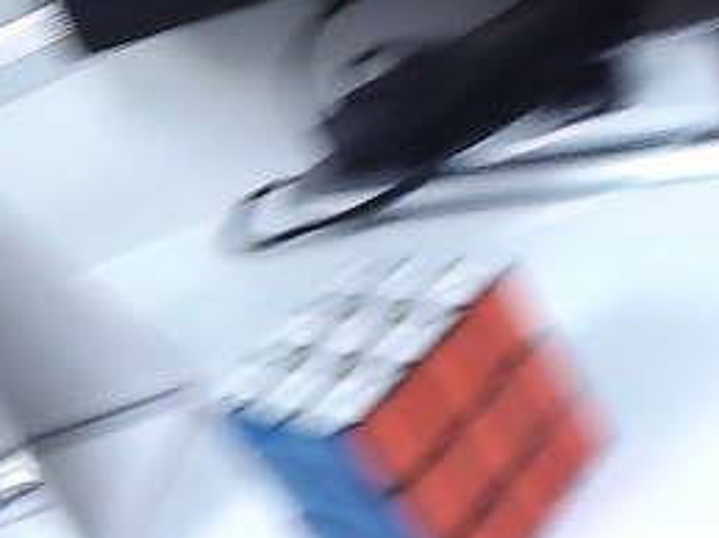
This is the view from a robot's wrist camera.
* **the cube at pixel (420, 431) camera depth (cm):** 26.2
